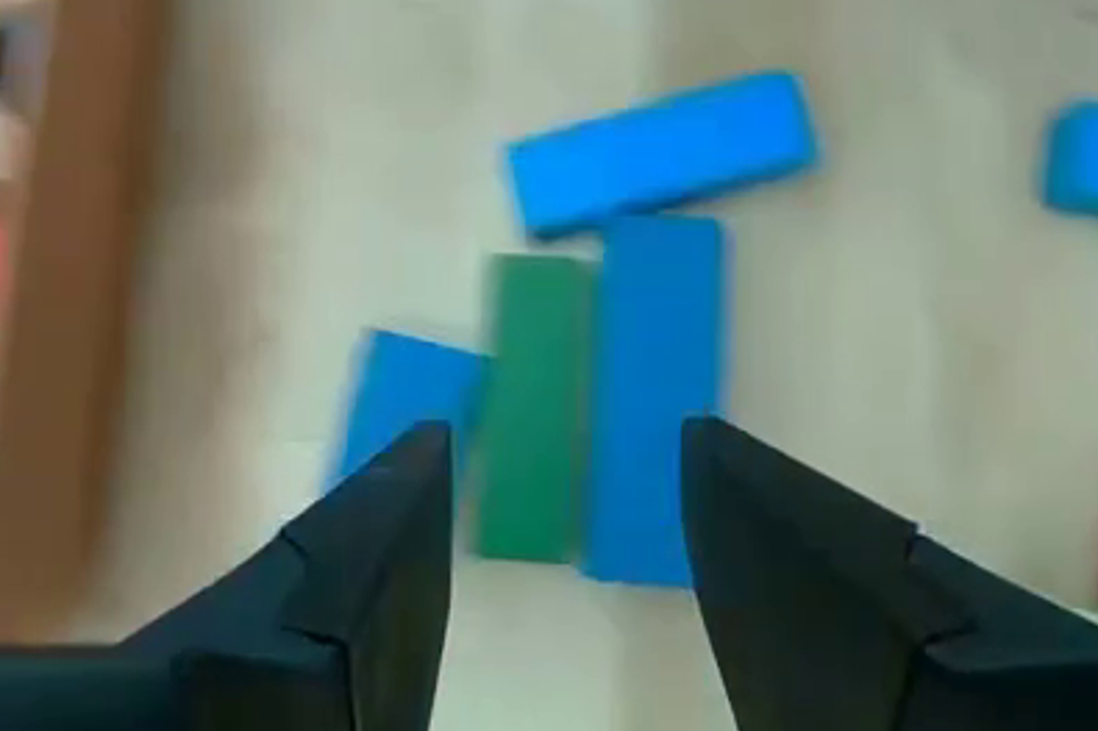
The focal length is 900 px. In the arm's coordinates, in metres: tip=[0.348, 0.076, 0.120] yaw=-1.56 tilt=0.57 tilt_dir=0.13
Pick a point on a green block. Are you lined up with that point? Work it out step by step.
Green block: at (532, 407)
Spot straight below the gripper: (567, 493)
Offset right in the picture ≈ -0.008 m
Offset up in the picture ≈ 0.021 m
Picture right, in the arm's axes = (cos(yaw), sin(yaw)) = (cos(-1.56), sin(-1.56)) = (0.011, -1.000)
Picture up, in the arm's axes = (-sin(yaw), cos(yaw)) = (1.000, 0.011)
Move = offset right * picture right + offset up * picture up = -0.008 * (0.011, -1.000) + 0.021 * (1.000, 0.011) = (0.021, 0.008) m
Goal = tip + move = (0.348, 0.076) + (0.021, 0.008) = (0.369, 0.084) m
Distance to move = sqrt(0.021^2 + 0.008^2) = 0.022 m
Lined up (within 0.02 m)? 0.022 >= 0.02, so no
